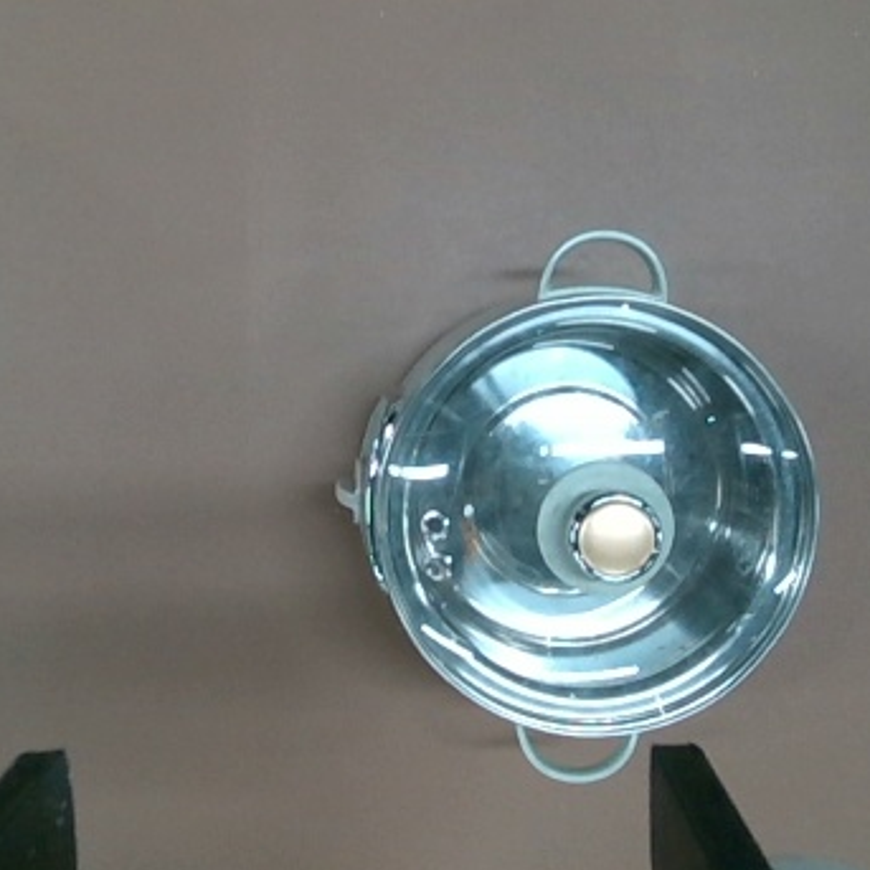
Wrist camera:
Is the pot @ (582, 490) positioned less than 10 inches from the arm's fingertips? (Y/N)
N.
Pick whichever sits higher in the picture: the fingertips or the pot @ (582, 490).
The pot @ (582, 490).
